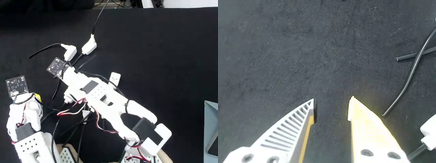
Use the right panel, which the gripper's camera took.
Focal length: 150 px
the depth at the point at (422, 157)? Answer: The camera is 5.9in from the point at (422, 157).
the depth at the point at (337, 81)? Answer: The camera is 7.3in from the point at (337, 81).
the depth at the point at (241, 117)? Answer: The camera is 7.4in from the point at (241, 117).
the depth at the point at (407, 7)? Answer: The camera is 8.2in from the point at (407, 7).
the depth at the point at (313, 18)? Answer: The camera is 8.8in from the point at (313, 18).
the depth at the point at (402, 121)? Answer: The camera is 6.4in from the point at (402, 121).
